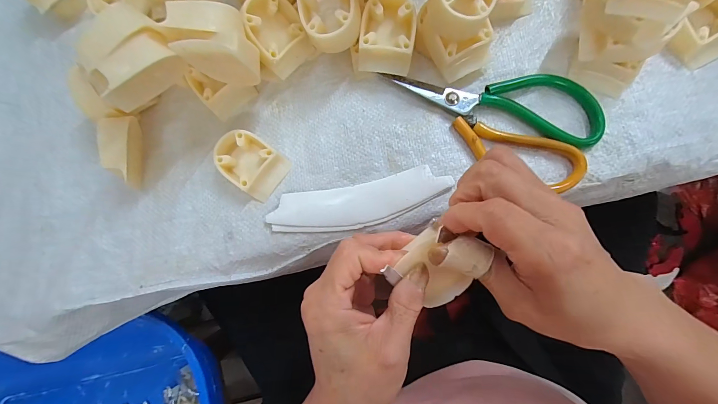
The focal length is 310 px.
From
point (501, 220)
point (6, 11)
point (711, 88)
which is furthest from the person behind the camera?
point (6, 11)

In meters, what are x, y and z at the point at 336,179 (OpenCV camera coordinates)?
(-0.020, -0.020, 0.280)

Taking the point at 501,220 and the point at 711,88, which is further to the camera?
the point at 711,88

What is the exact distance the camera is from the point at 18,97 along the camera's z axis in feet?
1.09

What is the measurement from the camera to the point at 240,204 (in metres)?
0.28

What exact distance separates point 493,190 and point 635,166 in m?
0.19

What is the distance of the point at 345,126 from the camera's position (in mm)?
287

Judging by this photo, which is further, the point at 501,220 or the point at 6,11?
the point at 6,11

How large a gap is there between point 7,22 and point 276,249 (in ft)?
1.28

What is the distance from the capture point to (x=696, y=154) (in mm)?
251

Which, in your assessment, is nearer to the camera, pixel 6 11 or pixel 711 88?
pixel 711 88

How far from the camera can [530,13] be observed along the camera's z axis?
28.2 cm

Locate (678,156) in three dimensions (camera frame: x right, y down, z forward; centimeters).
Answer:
(25.9, -3.7, 25.1)

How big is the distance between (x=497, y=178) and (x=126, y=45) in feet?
0.84

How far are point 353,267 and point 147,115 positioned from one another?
0.28 m

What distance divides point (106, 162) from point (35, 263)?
0.412 ft

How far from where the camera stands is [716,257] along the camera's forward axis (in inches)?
32.79

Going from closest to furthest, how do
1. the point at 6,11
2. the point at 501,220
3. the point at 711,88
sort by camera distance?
1. the point at 501,220
2. the point at 711,88
3. the point at 6,11

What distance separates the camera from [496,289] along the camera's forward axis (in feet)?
0.54

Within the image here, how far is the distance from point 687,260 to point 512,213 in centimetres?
113.3

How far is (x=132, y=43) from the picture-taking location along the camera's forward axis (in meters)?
0.22

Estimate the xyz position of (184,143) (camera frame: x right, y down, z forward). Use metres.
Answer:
(-0.168, -0.056, 0.298)

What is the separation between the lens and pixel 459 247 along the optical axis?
0.549 ft
